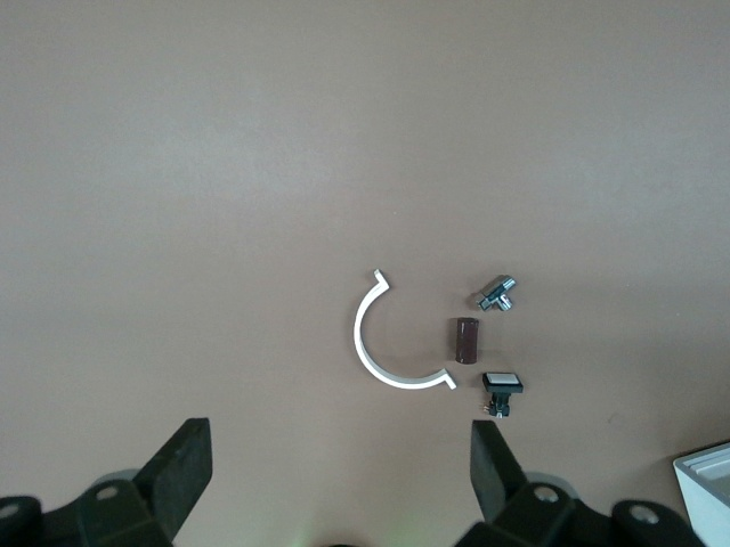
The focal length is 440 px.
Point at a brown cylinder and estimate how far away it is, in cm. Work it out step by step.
Location: (468, 325)
Opposite edges: (466, 362), (468, 318)
Size in pixels = √((468 - 466)² + (362 - 318)²) = 44 px
Physical size ≈ 6.2 cm
Depth = focal length · physical size / size in pixels = 440 · 6.2 / 44 = 62.0 cm
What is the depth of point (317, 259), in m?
0.62
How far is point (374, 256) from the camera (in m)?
0.62
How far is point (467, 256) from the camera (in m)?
0.62
